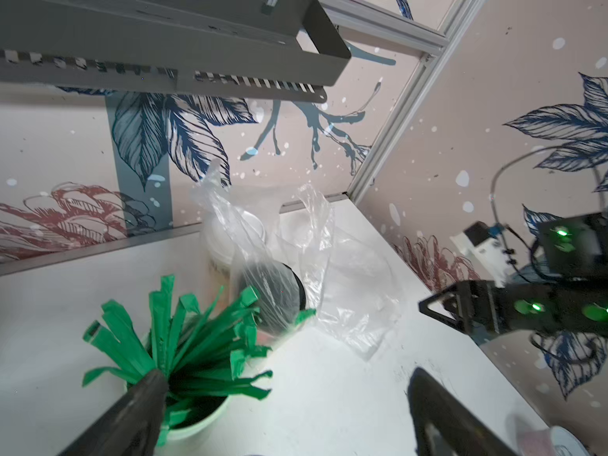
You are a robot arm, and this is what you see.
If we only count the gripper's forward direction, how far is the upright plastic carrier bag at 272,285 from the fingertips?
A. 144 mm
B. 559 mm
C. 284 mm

A

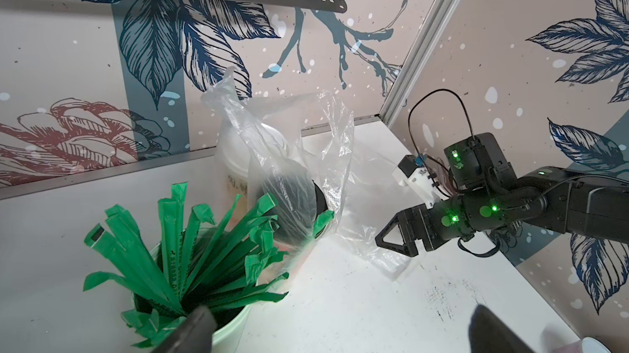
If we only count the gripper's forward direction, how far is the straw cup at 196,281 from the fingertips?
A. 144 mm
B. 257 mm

A

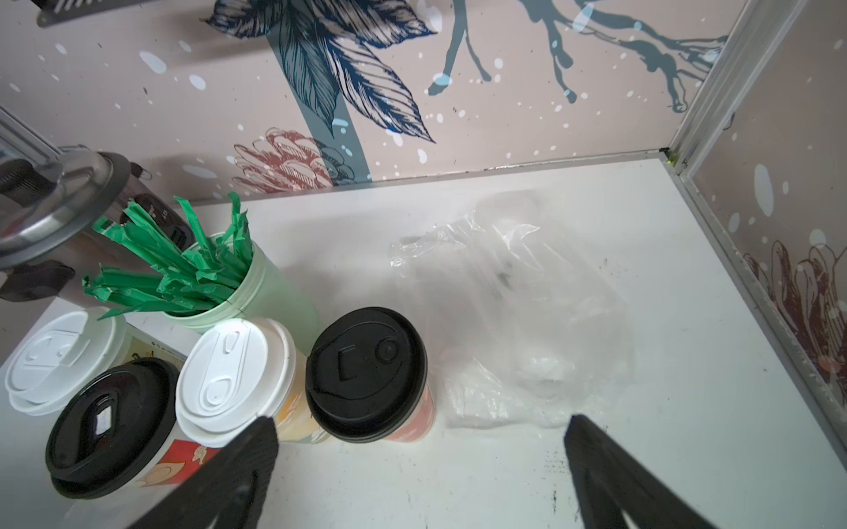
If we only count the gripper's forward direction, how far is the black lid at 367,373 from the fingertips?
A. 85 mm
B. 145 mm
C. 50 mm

A

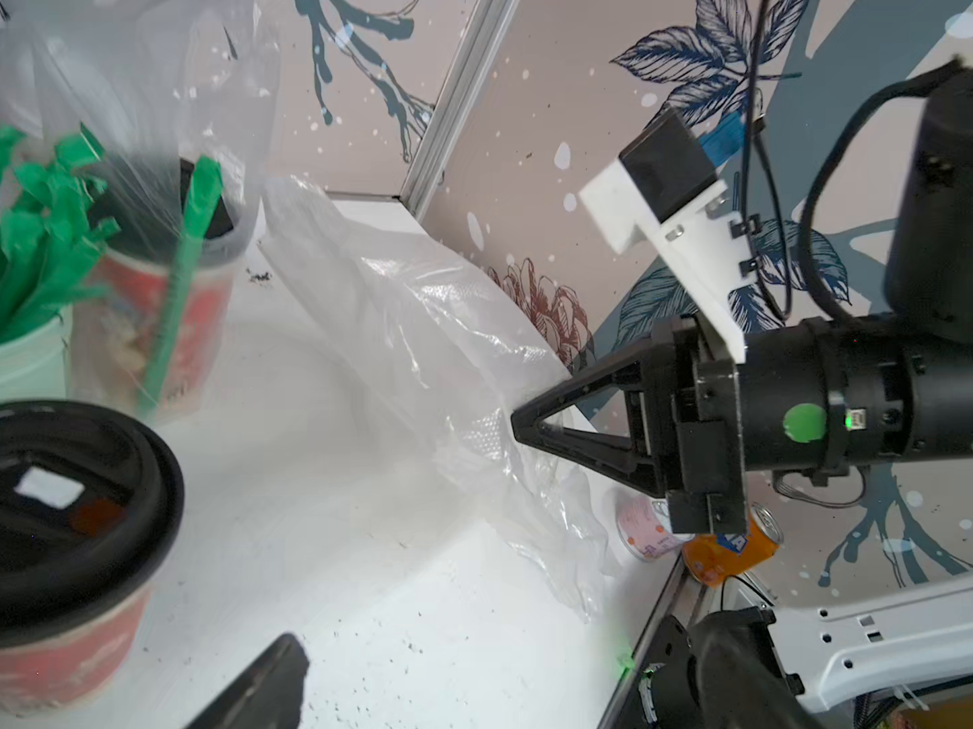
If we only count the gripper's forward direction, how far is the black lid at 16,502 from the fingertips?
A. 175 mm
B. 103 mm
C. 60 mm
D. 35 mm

C

